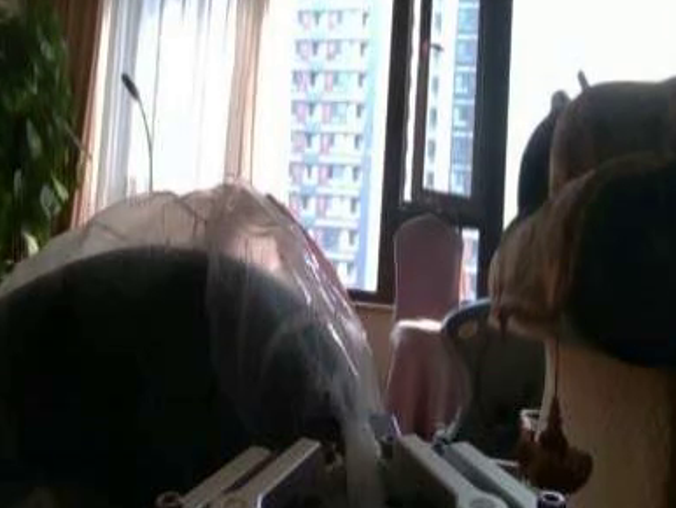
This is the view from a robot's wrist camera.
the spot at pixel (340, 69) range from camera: 3.68 m
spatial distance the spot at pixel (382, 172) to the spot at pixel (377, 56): 0.57 m
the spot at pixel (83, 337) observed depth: 0.22 m
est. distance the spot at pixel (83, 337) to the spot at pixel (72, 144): 3.37 m
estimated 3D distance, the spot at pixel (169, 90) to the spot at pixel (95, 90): 0.49 m
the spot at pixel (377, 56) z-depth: 3.67 m
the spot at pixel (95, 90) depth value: 3.63 m
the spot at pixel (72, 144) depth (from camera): 3.22 m
